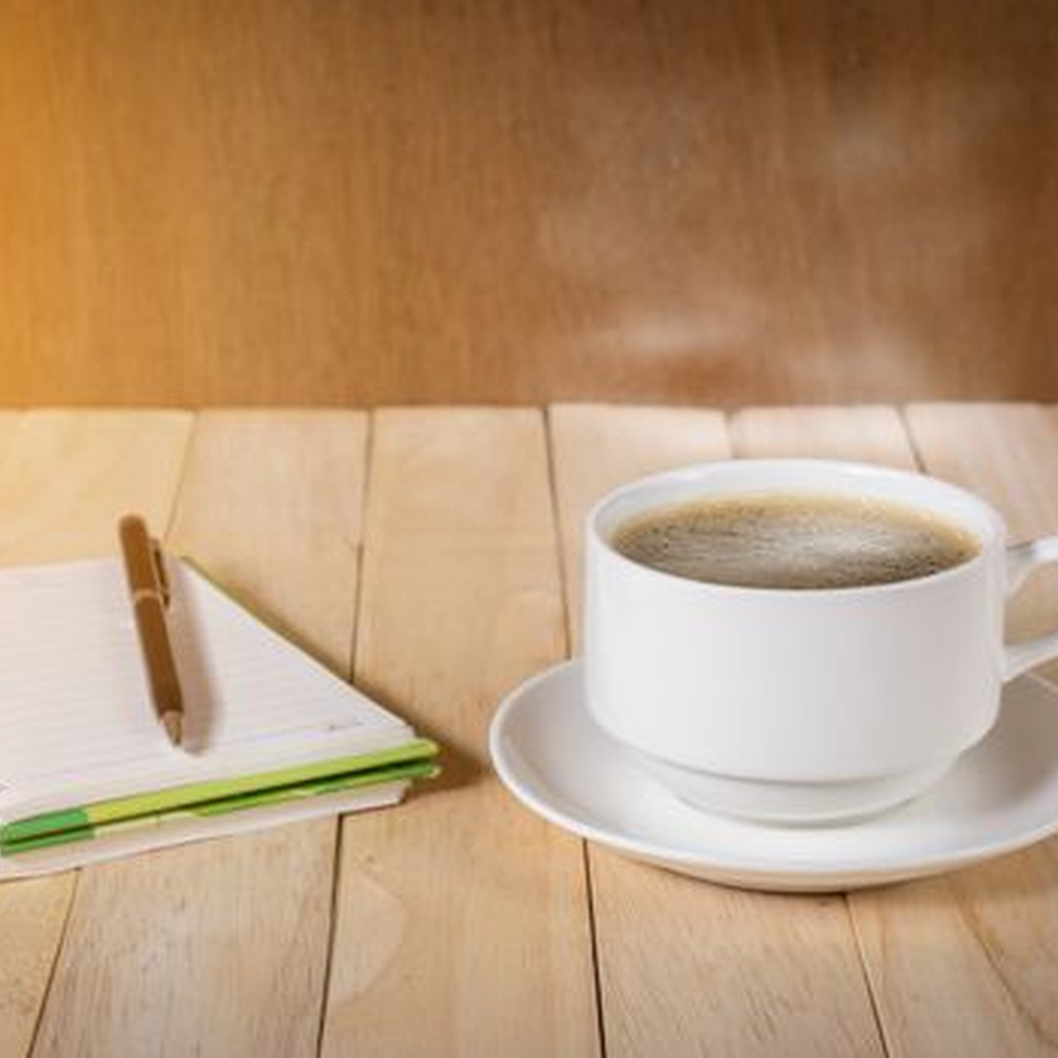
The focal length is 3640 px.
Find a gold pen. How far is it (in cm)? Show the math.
Location: (152, 621)
Endpoints: (134, 515), (176, 745)
Size in the image = sqrt((176 - 134)^2 + (745 - 515)^2) = 234 px
Real size ≈ 6.3 cm
Distance = focal length * real size / size in the image = 3640 * 6.3 / 234 = 98.0 cm
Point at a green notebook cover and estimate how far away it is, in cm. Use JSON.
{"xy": [219, 793], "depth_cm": 89.8}
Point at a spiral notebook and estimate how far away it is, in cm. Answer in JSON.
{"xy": [83, 723], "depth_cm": 91.9}
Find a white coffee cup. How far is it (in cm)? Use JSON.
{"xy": [808, 654], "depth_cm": 82.8}
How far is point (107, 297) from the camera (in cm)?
128.3
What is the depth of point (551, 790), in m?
0.877
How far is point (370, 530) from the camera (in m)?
1.139
